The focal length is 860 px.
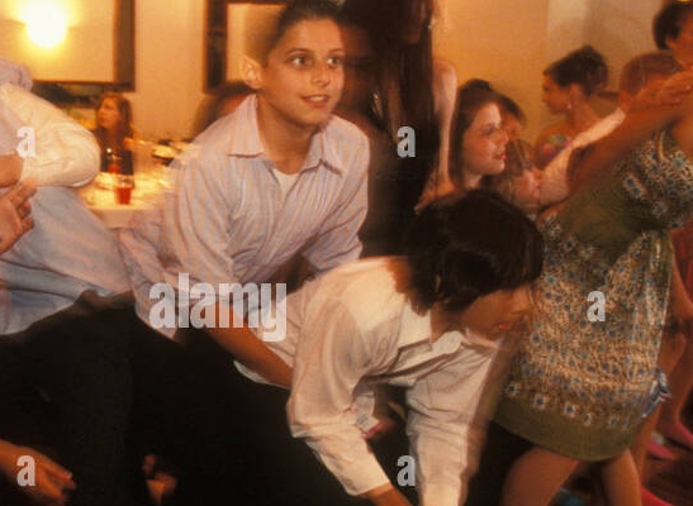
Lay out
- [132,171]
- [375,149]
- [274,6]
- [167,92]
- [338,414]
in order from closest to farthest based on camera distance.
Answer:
[338,414], [274,6], [375,149], [132,171], [167,92]

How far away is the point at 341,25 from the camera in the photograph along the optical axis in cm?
214

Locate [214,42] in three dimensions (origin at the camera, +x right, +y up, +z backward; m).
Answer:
(-1.51, 2.33, -9.96)

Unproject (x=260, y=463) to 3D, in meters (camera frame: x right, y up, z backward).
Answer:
(-0.18, -0.45, -1.78)

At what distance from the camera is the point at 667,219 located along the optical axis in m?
2.16

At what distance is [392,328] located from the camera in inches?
66.9

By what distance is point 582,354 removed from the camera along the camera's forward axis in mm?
2218

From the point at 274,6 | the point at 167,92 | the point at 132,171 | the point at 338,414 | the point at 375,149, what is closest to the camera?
the point at 338,414

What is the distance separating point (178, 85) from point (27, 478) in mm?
9041

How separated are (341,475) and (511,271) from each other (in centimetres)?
50

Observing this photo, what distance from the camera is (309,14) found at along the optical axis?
1.98 metres

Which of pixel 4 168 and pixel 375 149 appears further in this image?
pixel 375 149

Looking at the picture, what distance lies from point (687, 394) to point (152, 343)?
94.9 inches

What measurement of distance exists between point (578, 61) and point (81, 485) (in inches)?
130

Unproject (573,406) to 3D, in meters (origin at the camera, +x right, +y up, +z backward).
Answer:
(0.55, -0.39, -2.19)

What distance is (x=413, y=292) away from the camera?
173 cm

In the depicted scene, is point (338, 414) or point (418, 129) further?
point (418, 129)

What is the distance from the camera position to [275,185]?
6.51 feet

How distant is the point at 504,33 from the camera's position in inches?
345

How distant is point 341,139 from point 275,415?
0.70 metres

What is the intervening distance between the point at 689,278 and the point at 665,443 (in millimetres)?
798

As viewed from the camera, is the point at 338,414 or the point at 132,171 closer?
the point at 338,414

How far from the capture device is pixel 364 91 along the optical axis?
2471 mm
